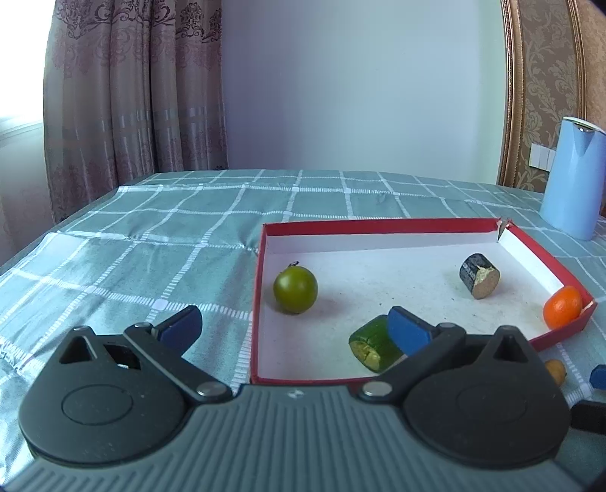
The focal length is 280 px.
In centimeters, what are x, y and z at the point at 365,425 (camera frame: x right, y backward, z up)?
(1.5, -4.8, -3.9)

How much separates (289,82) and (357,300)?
111.5 cm

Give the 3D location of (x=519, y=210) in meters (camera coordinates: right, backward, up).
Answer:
(0.465, -0.447, 0.060)

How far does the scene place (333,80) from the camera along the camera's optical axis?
1.015 meters

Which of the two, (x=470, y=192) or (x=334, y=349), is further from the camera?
(x=470, y=192)

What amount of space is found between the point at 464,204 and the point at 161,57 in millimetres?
1034

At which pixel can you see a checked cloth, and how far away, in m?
[152,246], 0.313 m

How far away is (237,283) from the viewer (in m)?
0.254

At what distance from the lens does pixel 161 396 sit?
53 millimetres

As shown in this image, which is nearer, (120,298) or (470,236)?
(120,298)

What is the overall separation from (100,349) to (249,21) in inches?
54.31

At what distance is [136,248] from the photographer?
30.8cm

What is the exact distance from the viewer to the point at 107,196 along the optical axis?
51.0cm

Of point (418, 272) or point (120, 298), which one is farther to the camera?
point (418, 272)

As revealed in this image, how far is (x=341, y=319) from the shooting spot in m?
0.210

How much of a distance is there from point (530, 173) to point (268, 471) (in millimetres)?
1213

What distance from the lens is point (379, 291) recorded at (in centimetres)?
24.0

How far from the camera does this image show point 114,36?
563mm
